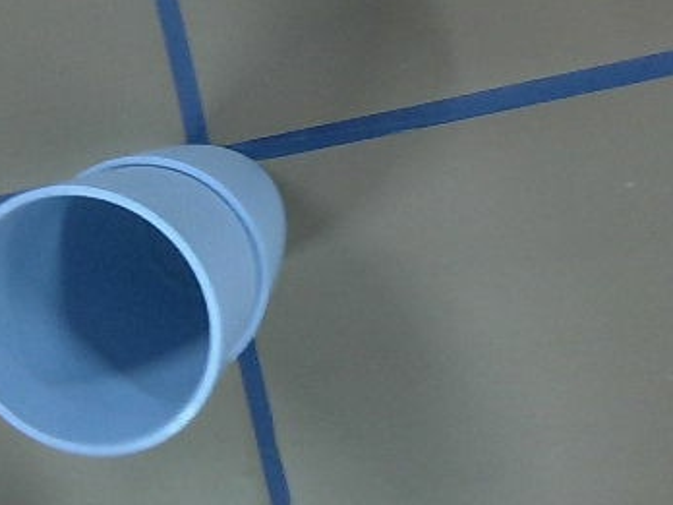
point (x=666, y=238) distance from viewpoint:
37.2 cm.
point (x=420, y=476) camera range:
41.3 cm.
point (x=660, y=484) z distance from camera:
39.8 cm.
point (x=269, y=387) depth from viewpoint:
41.3 cm.
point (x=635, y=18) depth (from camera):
35.2 cm.
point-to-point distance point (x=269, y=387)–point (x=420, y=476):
8.0 cm.
